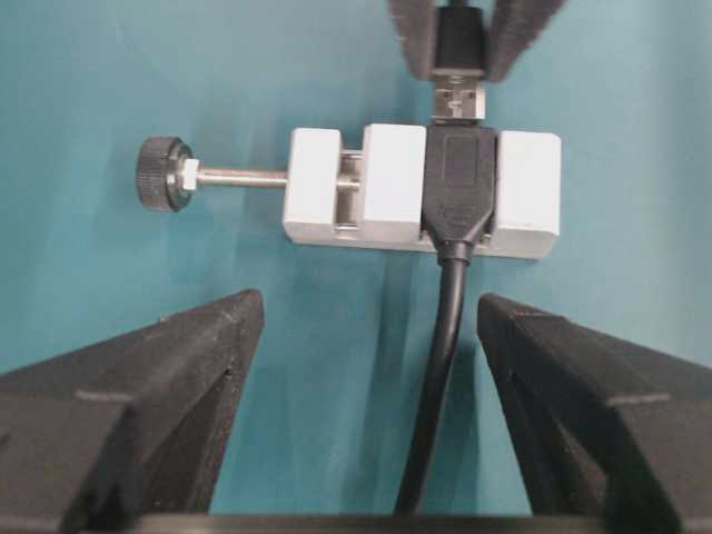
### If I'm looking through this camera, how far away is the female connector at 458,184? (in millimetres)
about 165 mm

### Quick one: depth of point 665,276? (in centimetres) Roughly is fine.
about 18 cm

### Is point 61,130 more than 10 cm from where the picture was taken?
yes

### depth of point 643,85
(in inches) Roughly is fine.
about 8 in

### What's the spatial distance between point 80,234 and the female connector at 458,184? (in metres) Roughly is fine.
about 0.10 m

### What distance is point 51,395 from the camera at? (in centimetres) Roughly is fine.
about 9 cm

